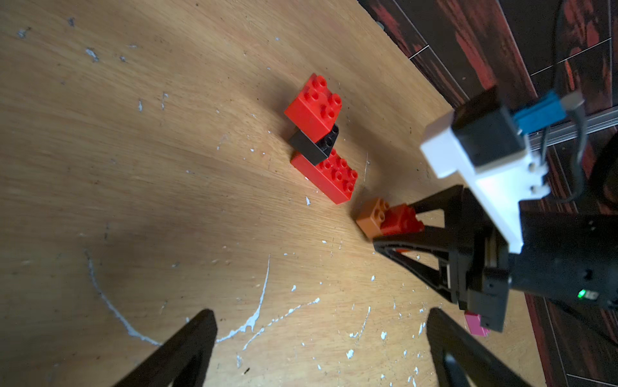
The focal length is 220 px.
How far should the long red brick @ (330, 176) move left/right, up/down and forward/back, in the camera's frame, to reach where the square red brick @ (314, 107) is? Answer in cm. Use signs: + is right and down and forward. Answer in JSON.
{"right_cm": -1.4, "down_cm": -4.1, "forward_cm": -4.6}
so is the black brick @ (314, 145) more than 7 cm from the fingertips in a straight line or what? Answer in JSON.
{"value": true}
